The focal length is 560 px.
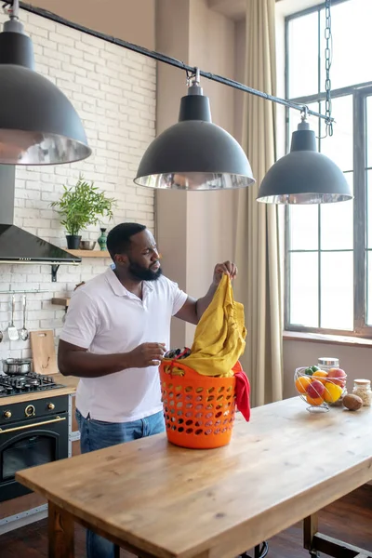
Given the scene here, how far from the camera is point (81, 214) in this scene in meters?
4.21

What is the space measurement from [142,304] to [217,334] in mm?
547

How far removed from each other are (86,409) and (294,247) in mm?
2975

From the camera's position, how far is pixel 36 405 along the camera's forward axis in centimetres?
355

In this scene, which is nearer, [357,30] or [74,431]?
[74,431]

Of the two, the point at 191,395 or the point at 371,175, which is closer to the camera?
the point at 191,395

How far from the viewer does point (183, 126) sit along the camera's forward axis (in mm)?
2025

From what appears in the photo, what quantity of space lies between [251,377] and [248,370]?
0.08 meters

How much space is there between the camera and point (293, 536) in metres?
3.31

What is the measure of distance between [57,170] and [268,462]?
314 centimetres

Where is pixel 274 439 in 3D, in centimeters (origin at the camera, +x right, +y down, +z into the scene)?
(33, 60, 212)

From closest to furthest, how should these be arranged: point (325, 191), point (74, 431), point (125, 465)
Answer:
point (125, 465)
point (325, 191)
point (74, 431)

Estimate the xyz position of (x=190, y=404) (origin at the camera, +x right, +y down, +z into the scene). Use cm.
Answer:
(1, 42, 189)

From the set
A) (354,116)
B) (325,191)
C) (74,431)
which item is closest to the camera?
(325,191)

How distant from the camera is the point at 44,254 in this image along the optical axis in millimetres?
3754

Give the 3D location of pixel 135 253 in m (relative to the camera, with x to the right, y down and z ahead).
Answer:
(-0.23, -0.12, 2.54)

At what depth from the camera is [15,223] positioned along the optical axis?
13.5 ft

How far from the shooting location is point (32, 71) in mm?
1553

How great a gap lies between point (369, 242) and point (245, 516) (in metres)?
3.35

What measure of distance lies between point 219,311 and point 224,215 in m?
3.03

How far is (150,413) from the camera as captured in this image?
2.40 meters

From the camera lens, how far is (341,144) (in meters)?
4.58

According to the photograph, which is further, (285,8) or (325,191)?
(285,8)
